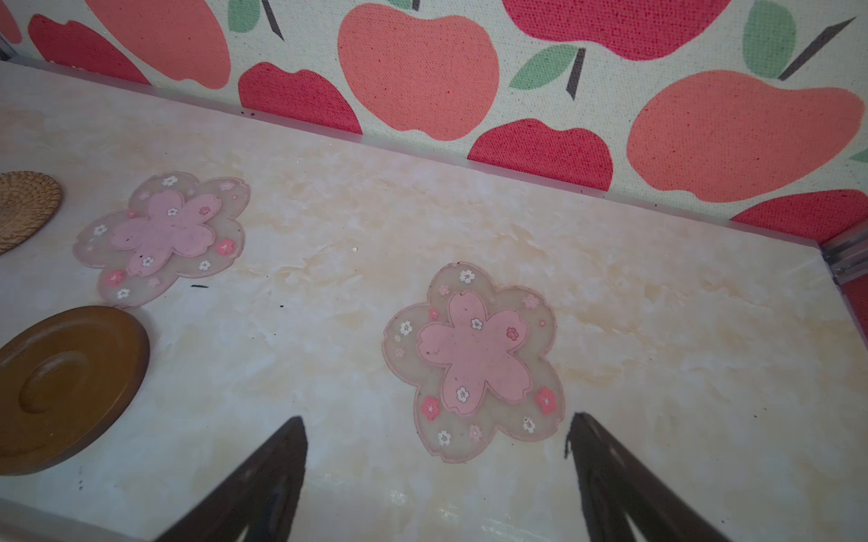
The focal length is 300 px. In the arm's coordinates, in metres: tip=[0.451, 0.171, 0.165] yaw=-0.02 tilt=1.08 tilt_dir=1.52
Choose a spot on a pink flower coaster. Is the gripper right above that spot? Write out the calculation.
Pink flower coaster: pixel (468, 343)
Spot straight below the gripper: (423, 468)
Gap right in the image ≈ 0.036 m
Gap up in the image ≈ 0.087 m
Image right, in the arm's axes = (cos(yaw), sin(yaw)) = (cos(-0.02), sin(-0.02)) = (1.000, -0.020)
Image up, in the arm's axes = (-sin(yaw), cos(yaw)) = (0.020, 1.000)
Move = gap right · image right + gap up · image up = 0.036 · (1.000, -0.020) + 0.087 · (0.020, 1.000) = (0.038, 0.086) m
Goal = tip + move = (0.451, 0.171) + (0.038, 0.086) = (0.489, 0.257) m
Distance to move = √(0.038² + 0.086²) = 0.094 m
Lined up (within 0.02 m)? 0.094 ≥ 0.02, so no
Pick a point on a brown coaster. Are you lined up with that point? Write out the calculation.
Brown coaster: pixel (73, 366)
Spot straight below the gripper: (423, 468)
Gap right in the image ≈ -0.264 m
Gap up in the image ≈ 0.056 m
Image right, in the arm's axes = (cos(yaw), sin(yaw)) = (cos(-0.02), sin(-0.02)) = (1.000, -0.020)
Image up, in the arm's axes = (-sin(yaw), cos(yaw)) = (0.020, 1.000)
Move = gap right · image right + gap up · image up = -0.264 · (1.000, -0.020) + 0.056 · (0.020, 1.000) = (-0.263, 0.061) m
Goal = tip + move = (0.451, 0.171) + (-0.263, 0.061) = (0.188, 0.232) m
Distance to move = √((-0.263)² + 0.061²) = 0.270 m
Lined up (within 0.02 m)? 0.270 ≥ 0.02, so no
